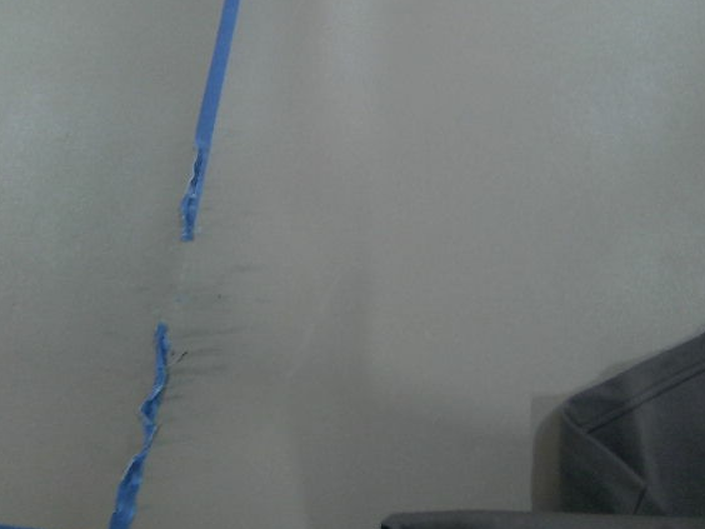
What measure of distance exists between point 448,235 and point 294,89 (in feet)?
0.40

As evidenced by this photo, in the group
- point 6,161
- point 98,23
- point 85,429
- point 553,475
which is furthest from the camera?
point 98,23

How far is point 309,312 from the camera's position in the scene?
0.28 m

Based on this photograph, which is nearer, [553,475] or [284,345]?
[553,475]

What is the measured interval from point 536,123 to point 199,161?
7.22 inches

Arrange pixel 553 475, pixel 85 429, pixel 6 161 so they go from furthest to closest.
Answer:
1. pixel 6 161
2. pixel 85 429
3. pixel 553 475

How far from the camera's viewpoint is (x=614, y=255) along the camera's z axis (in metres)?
0.28

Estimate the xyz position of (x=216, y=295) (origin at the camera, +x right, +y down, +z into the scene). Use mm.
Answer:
(-67, 16, 290)

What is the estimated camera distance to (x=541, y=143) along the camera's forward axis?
0.30m

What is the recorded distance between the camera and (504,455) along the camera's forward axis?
0.25 meters

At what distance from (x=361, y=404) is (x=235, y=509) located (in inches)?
2.79

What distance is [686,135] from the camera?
0.30 metres

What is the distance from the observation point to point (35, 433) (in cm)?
27.3

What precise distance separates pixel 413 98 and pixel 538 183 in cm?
8.3

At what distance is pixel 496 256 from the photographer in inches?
11.25

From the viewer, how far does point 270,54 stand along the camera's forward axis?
1.112 feet

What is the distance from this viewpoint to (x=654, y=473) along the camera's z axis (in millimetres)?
245

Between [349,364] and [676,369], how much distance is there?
14.7 cm

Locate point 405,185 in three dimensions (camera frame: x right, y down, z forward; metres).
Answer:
(0.028, -0.041, 0.303)

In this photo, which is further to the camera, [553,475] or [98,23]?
[98,23]

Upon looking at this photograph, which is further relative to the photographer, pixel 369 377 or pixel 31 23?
pixel 31 23

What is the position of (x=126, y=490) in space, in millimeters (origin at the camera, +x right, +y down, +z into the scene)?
(-101, 101, 261)

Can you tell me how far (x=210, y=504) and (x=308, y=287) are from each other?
4.22 inches
